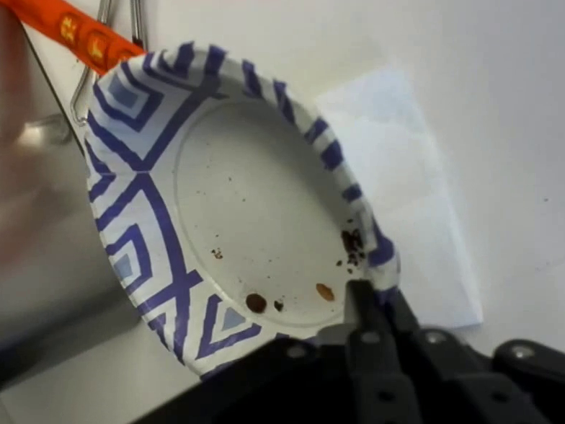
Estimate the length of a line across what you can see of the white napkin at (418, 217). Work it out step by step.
Physical size ~ 12.7 cm
Edge pixels: (355, 78), (467, 325)
Apparent size = sqrt((467 - 355)**2 + (325 - 78)**2) = 271 px
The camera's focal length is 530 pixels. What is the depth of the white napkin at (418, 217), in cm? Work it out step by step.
Depth = focal length * physical size / apparent size = 530 * 12.7 / 271 = 24.8 cm
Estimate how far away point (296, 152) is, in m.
0.21
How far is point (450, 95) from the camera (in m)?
0.23
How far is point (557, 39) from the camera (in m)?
0.20
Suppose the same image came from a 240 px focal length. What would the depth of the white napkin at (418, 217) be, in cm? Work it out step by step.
Depth = focal length * physical size / apparent size = 240 * 12.7 / 271 = 11.2 cm
